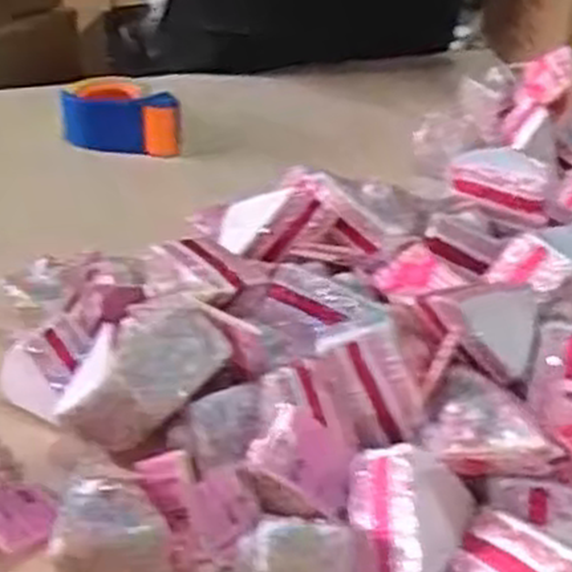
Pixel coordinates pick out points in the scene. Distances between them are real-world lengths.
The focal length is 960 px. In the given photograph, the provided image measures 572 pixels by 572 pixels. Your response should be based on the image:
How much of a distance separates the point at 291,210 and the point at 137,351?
198mm

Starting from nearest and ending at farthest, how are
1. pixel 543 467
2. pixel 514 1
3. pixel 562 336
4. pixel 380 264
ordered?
pixel 543 467
pixel 562 336
pixel 380 264
pixel 514 1

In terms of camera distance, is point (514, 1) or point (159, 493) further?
point (514, 1)

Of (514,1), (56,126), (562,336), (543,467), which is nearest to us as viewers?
(543,467)

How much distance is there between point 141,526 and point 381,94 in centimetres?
81.6

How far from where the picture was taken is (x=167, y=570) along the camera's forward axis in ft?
1.98

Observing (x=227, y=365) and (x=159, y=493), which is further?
(x=227, y=365)

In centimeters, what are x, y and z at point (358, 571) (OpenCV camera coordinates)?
(4.3, 17.0, 59.1)

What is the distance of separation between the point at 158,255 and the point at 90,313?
0.09 metres

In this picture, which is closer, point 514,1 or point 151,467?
point 151,467

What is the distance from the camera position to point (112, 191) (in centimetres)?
115.8

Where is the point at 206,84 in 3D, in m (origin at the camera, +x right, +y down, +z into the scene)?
(-0.110, -0.279, 1.317)

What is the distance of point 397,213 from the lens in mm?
811

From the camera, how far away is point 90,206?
1.17 metres

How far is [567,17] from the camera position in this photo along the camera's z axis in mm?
1250

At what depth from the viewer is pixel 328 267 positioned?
2.512 feet

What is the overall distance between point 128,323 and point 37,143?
1.875ft

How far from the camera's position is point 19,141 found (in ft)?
3.85

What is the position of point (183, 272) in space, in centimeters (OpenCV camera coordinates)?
(-7.3, -1.0, 68.4)

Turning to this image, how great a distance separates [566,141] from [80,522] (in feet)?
2.29

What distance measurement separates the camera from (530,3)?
128.2 centimetres

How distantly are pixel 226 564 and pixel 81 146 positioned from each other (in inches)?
26.54

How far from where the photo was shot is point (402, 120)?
118.8 cm
